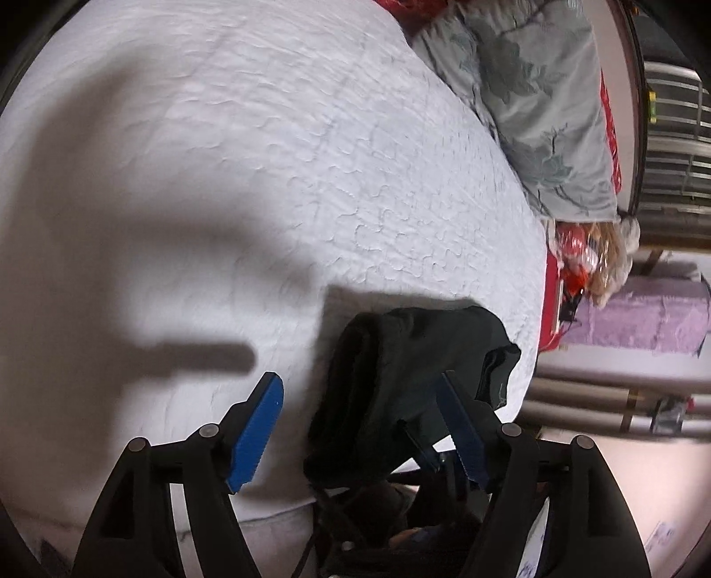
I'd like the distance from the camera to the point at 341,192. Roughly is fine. I'd say 0.24 metres.
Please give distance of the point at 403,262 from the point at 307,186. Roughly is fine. approx 0.14 metres
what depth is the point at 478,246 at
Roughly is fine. I'd estimate 0.45 metres.
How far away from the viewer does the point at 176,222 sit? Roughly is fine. Roughly 0.15 metres from the viewpoint.
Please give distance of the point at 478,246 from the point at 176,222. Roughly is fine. Just about 0.45 metres.
